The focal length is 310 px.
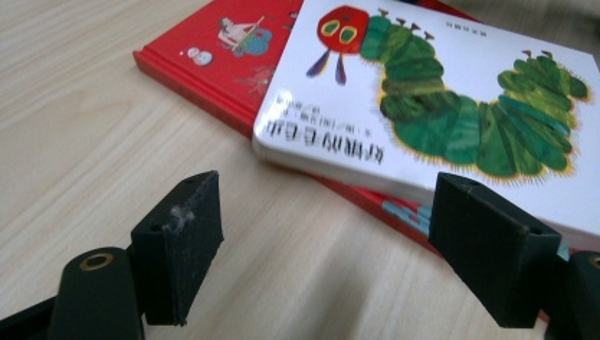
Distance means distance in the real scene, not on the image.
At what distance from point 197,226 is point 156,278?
0.01 m

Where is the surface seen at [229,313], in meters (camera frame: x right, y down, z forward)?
(-0.026, 0.052, 0.114)

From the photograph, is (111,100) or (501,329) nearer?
(501,329)

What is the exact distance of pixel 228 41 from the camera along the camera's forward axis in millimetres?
167

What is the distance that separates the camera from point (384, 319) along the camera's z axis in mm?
121

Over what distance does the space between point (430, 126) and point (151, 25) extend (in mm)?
162

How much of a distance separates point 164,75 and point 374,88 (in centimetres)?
10.2

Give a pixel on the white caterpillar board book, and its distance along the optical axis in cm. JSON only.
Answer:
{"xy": [456, 118], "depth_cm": 14.7}

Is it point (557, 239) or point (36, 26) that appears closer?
point (557, 239)

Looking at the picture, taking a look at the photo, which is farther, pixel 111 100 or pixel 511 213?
pixel 111 100

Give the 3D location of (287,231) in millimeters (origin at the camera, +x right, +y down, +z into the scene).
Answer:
(-6, 26, 132)

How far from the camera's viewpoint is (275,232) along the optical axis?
131 mm

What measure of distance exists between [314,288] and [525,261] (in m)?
0.08

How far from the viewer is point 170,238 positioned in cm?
6.2

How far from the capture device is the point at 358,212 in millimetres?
141

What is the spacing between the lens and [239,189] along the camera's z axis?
13.8 cm

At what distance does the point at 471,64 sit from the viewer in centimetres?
16.8

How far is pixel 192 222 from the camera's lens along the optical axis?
0.07 metres
